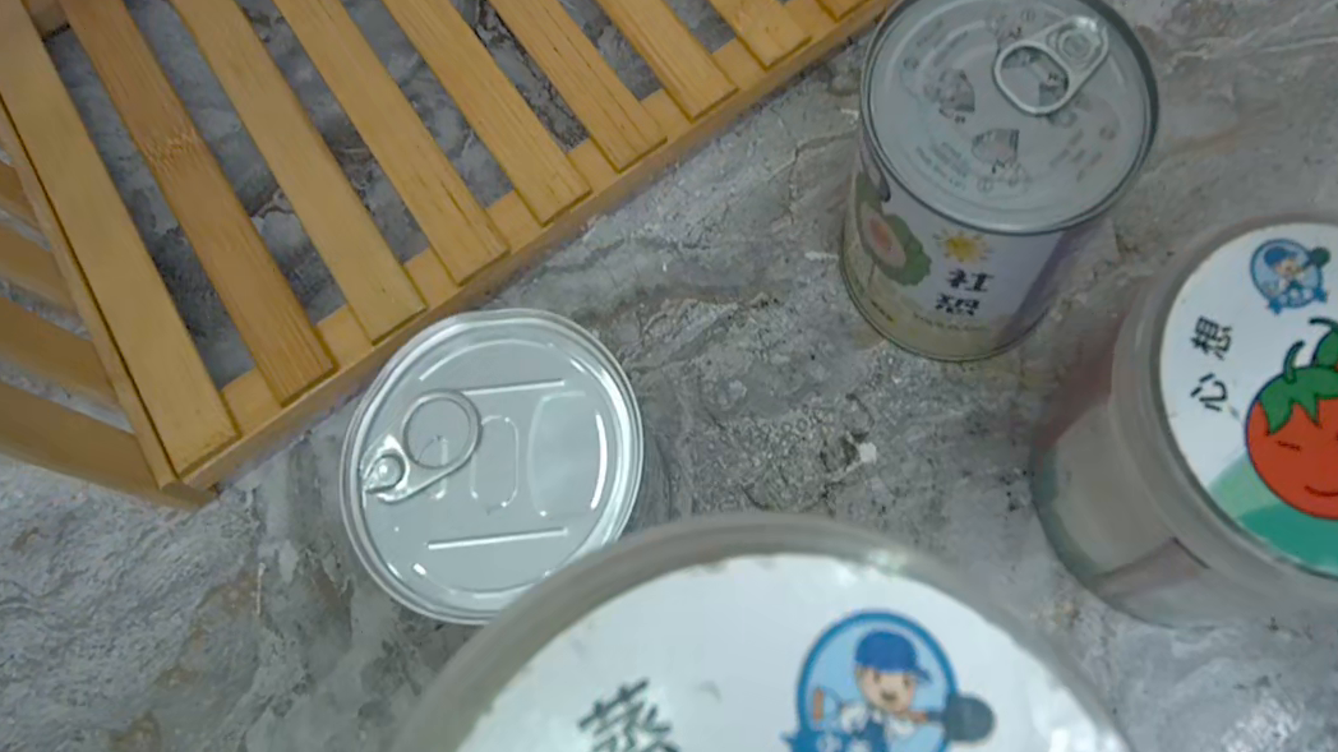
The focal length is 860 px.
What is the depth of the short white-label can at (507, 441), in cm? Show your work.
Physical size ≈ 7.4 cm
Edge pixels: (352, 543), (620, 368)
Apparent size = sqrt((620 - 352)^2 + (543 - 368)^2) = 320 px
Depth = focal length * physical size / apparent size = 860 * 7.4 / 320 = 19.9 cm
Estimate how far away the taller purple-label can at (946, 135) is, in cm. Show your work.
Physical size ≈ 6.6 cm
Edge pixels: (862, 77), (1087, 232)
Apparent size = sqrt((1087 - 862)^2 + (232 - 77)^2) = 273 px
Depth = focal length * physical size / apparent size = 860 * 6.6 / 273 = 20.8 cm
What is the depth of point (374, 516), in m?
0.208
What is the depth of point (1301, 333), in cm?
18.6
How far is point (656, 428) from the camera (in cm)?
27.3
